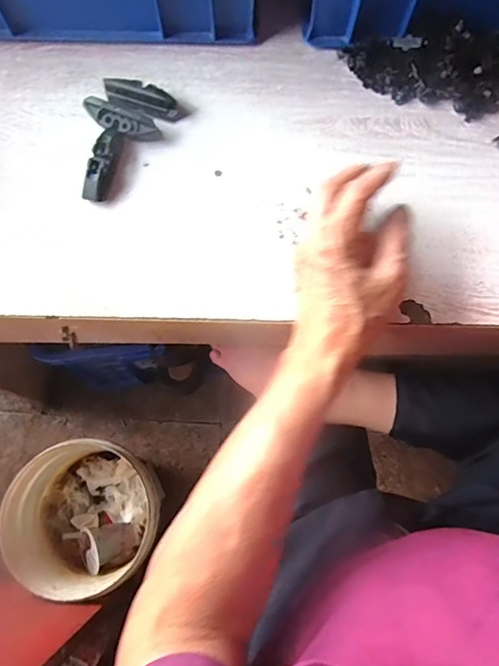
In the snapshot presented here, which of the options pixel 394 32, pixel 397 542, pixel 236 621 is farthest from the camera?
pixel 394 32

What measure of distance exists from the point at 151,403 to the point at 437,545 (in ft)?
2.772

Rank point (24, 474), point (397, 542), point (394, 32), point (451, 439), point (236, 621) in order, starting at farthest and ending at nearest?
point (24, 474) → point (451, 439) → point (394, 32) → point (397, 542) → point (236, 621)

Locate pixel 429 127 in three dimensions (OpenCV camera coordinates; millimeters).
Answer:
(168, -192, 438)

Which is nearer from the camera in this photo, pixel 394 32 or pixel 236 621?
pixel 236 621

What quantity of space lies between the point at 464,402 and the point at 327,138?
33.6cm

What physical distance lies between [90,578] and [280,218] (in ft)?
2.683

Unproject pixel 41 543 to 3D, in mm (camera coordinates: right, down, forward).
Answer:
(-411, 415, 924)

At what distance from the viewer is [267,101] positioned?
44.4cm

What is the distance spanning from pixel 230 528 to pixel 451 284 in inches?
10.30

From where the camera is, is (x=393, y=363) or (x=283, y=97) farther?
(x=393, y=363)

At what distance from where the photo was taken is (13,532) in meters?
0.837

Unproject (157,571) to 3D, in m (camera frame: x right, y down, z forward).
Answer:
(-0.062, 0.160, 0.315)

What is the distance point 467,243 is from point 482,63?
171 mm

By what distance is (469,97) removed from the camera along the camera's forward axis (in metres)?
0.434

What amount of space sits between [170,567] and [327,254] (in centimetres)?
23.2

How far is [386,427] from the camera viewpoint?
0.562 m

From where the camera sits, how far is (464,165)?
42.7 centimetres

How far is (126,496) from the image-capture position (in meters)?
0.995

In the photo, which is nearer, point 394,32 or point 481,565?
point 481,565

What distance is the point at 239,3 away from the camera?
424mm

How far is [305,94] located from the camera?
44.8cm

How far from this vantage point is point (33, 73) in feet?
1.467
